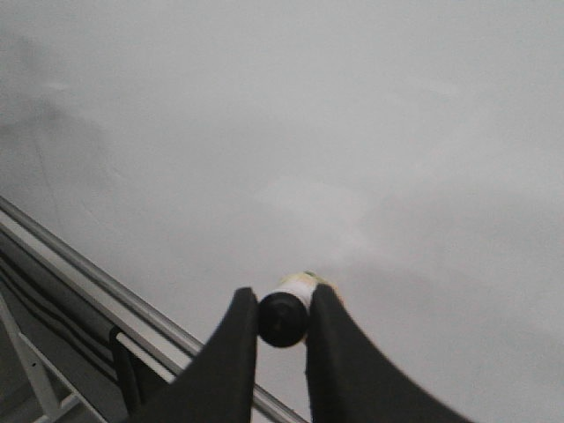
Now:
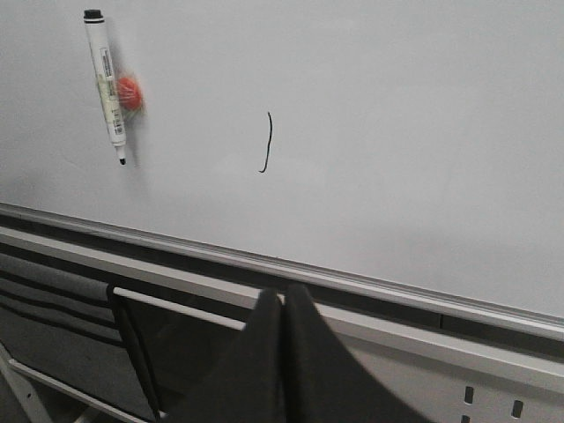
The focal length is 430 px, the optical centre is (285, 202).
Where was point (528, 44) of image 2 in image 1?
out of view
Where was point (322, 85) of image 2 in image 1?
[404, 279]
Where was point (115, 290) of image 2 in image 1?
[118, 335]
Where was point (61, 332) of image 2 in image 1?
[62, 341]
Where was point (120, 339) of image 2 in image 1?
[115, 378]
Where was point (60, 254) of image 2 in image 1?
[69, 281]
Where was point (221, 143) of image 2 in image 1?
[256, 273]
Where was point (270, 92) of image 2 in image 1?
[329, 253]
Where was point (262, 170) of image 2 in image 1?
hidden
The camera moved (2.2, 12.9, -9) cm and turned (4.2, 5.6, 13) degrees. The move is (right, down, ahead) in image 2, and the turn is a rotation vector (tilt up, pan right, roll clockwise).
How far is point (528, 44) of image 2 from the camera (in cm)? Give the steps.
In image 1: out of view, so can't triangulate
Depth: about 24.9 cm
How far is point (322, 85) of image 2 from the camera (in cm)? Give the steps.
In image 1: (404, 279)
Lens distortion: small
With the camera's turn undone = (404, 279) rotated by (-4.2, -5.6, -13) degrees = (379, 286)
Disparity in y = 286 - 85 = 201 px
Pixels from centre = 286 - 202 = 84 px
Depth = (focal length * move down - pixels from centre * move ahead) / disparity = (430 * 12.9 - 84 * (-9)) / 201 = (5547 - (-756)) / 201 = 6303 / 201 = 31.4 cm
